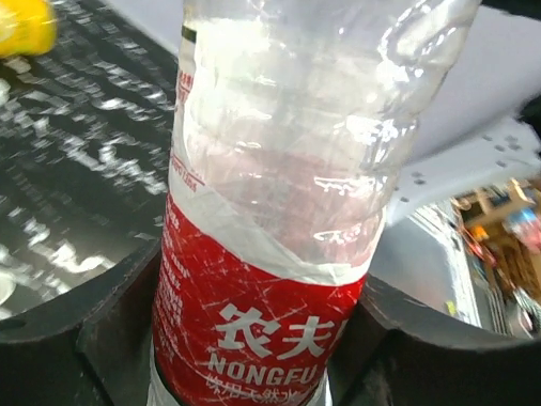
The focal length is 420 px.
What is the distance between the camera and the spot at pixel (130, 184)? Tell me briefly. 48.8 centimeters, roughly.
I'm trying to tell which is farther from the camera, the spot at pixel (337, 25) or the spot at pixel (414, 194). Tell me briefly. It's the spot at pixel (414, 194).
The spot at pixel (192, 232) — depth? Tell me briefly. The depth is 8.3 centimeters.
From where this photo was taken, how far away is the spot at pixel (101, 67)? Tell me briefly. The spot at pixel (101, 67) sits about 54.0 centimeters away.
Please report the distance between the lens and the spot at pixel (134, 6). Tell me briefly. I'd estimate 64.2 centimeters.
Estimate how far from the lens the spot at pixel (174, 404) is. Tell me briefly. Roughly 10.5 centimeters from the viewpoint.
